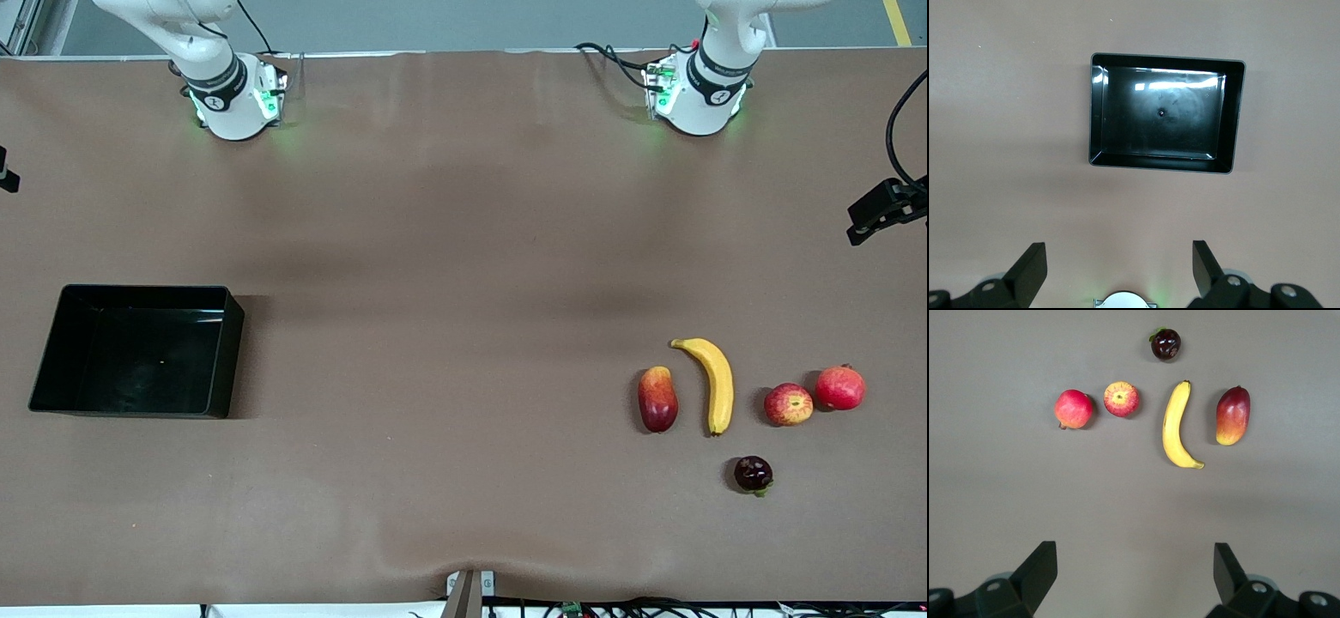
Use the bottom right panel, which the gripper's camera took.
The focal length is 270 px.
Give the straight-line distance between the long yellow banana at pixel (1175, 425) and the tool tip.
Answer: Approx. 41.8 cm.
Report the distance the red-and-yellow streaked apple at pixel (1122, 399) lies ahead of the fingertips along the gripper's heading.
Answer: Approx. 38.0 cm.
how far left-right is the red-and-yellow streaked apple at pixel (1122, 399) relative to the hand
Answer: 5.0 cm left.
